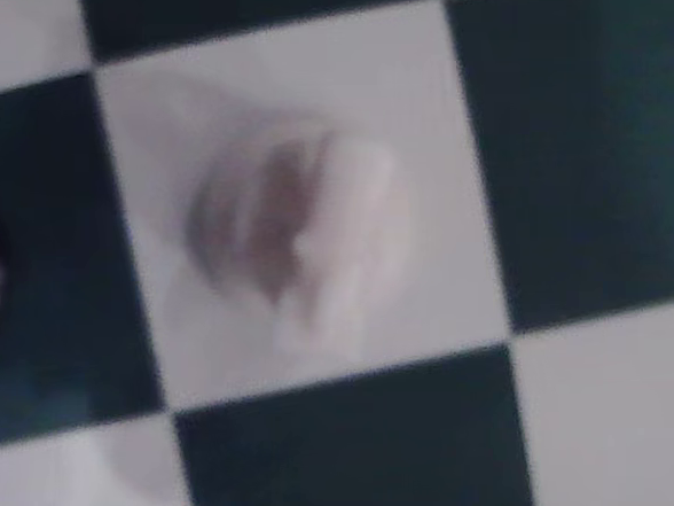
Operator: The point at column 616, row 462 is how far from the camera?
Robot: 15.3 cm, roughly.
Operator: The point at column 247, row 74 is how far from the camera?
Robot: 14.7 cm, roughly.
Operator: The point at column 401, row 430 is how far from the camera?
Robot: 15.1 cm, roughly.
Operator: The point at column 422, row 104 is how far from the camera?
Robot: 14.9 cm, roughly.
